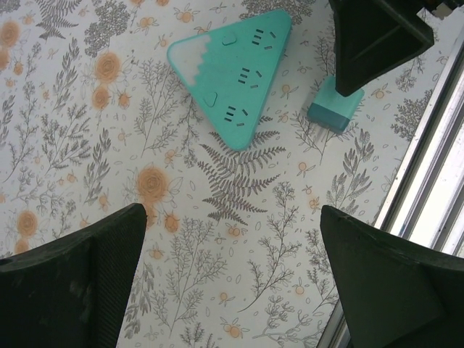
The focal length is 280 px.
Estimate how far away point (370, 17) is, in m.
0.190
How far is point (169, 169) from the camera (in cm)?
35.8
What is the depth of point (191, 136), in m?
0.350
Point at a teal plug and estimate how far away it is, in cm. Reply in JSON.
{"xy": [332, 110], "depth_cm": 27.8}
